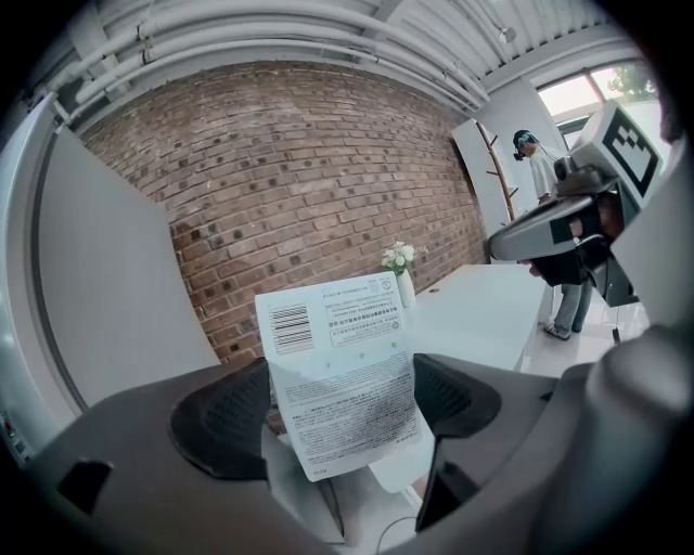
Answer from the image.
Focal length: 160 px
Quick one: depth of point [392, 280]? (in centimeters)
9.4 centimeters.

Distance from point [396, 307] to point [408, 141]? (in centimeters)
132.8 centimeters.

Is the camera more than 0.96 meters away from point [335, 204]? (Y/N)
N.

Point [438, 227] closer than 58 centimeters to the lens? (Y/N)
N.

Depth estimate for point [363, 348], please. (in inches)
3.3 inches.

